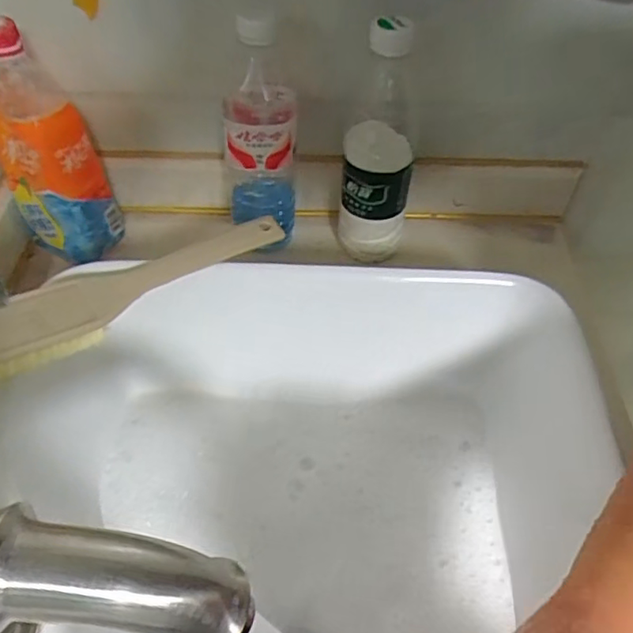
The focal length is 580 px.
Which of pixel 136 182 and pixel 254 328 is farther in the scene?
pixel 136 182

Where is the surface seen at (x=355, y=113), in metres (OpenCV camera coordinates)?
(0.038, -0.198, 0.562)

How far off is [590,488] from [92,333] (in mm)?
347

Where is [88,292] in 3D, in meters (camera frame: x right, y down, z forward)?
(-0.147, -0.016, 0.374)

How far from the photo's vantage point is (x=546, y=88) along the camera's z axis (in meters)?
0.570

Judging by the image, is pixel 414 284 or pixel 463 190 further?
pixel 463 190

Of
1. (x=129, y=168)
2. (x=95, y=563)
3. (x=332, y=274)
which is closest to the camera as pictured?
(x=95, y=563)

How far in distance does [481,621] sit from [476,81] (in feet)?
1.505

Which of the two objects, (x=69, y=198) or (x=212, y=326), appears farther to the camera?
(x=69, y=198)

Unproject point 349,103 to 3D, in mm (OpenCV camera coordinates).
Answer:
(32, -204, 551)

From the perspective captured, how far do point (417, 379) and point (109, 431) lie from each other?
0.760 feet

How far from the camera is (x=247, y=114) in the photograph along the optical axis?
1.703 ft

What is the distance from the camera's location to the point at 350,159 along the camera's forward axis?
49.7cm

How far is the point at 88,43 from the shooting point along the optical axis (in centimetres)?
49.3

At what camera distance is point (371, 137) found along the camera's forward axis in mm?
504

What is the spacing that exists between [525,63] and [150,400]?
1.485ft

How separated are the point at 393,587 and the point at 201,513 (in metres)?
0.135

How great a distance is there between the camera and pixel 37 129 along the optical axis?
0.444 metres

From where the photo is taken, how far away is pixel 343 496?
40.5 centimetres

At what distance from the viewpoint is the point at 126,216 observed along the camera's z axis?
599 millimetres

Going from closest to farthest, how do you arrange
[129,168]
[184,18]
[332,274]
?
[332,274]
[184,18]
[129,168]

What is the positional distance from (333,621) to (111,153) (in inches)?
18.30

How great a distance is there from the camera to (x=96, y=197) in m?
0.516
